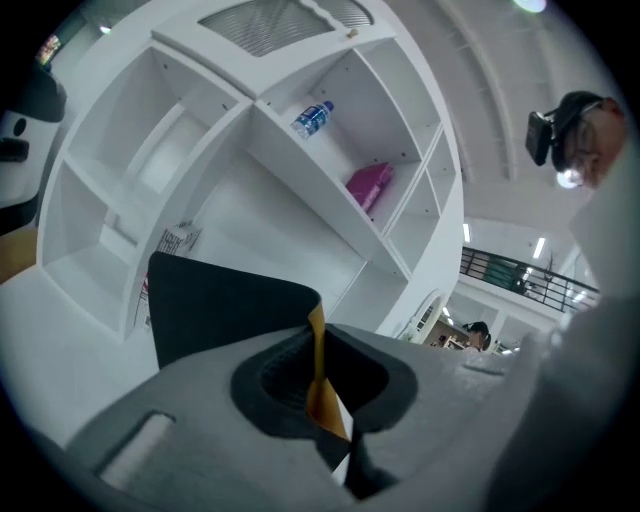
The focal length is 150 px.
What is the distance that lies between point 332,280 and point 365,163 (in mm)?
539

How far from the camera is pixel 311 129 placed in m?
0.329

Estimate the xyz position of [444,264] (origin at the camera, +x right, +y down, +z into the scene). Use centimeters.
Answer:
(127.2, 10.0, 128.0)

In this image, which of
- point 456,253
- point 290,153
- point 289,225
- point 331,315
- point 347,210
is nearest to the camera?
point 290,153

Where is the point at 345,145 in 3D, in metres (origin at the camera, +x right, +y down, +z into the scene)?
(0.099, -0.421, 0.502)

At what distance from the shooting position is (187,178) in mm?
171

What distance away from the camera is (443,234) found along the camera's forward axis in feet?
3.542

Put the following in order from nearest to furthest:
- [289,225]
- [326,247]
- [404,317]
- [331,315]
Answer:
[289,225], [326,247], [331,315], [404,317]

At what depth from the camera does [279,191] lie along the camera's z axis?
1.601 ft

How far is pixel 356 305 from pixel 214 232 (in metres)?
0.640

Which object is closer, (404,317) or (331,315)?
(331,315)

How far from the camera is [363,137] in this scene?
452mm

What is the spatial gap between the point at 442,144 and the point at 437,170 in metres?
0.164

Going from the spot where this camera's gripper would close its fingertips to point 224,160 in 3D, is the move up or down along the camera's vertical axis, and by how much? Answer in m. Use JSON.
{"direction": "up", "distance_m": 0.267}

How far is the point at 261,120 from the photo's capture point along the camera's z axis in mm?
202

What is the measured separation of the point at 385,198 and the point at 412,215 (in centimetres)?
34.5

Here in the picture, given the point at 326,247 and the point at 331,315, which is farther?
the point at 331,315

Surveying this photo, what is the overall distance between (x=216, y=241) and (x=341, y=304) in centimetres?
60.7

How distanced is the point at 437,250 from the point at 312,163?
1.317m

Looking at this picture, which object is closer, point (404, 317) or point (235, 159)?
point (235, 159)

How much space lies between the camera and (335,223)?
20.28 inches

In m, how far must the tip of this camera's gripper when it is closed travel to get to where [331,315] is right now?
0.674

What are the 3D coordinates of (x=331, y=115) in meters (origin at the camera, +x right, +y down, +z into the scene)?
(0.043, -0.505, 0.430)

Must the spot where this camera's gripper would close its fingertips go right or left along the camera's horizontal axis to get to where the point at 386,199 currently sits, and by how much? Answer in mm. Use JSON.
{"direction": "right", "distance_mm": 195}

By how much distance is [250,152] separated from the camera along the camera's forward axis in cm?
37.1

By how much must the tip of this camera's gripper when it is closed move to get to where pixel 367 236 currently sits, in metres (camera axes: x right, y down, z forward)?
(0.132, -0.107, 0.317)

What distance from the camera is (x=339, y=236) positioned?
0.648m
